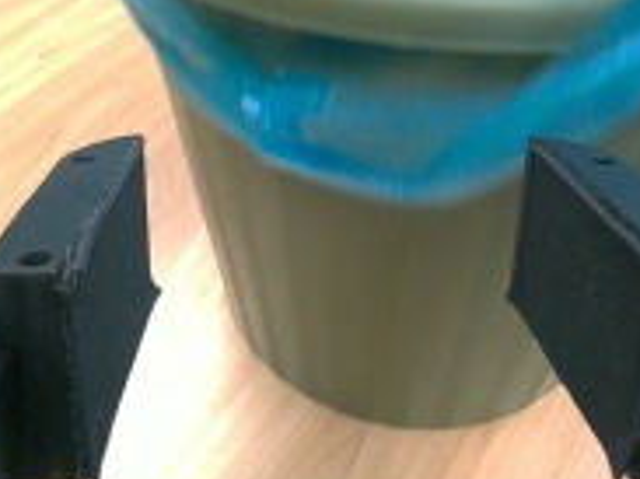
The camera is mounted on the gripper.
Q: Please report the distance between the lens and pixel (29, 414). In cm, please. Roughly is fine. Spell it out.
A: eight centimetres
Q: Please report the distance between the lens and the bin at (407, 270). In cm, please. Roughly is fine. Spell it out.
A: twenty-two centimetres
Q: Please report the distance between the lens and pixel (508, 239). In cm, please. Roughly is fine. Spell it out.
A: twenty-one centimetres
